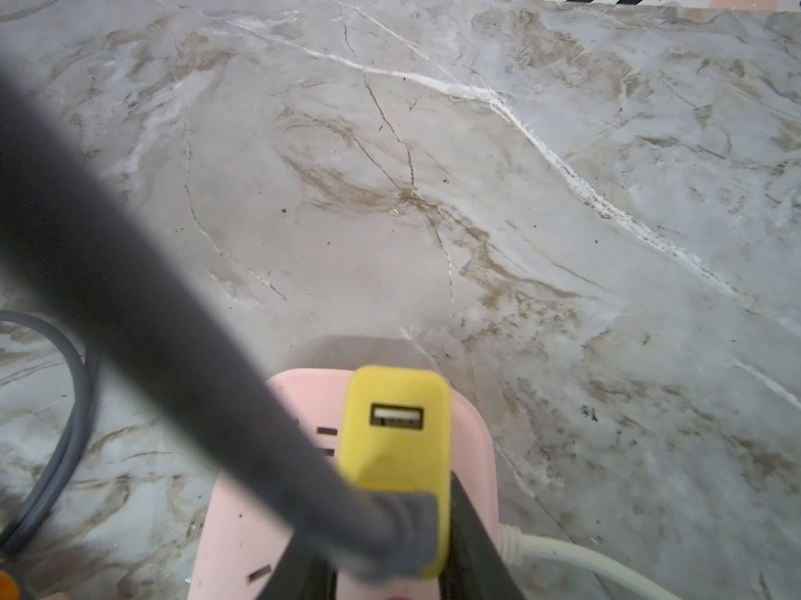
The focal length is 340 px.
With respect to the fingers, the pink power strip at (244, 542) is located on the left.
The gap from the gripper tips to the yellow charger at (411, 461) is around 3.1 centimeters.
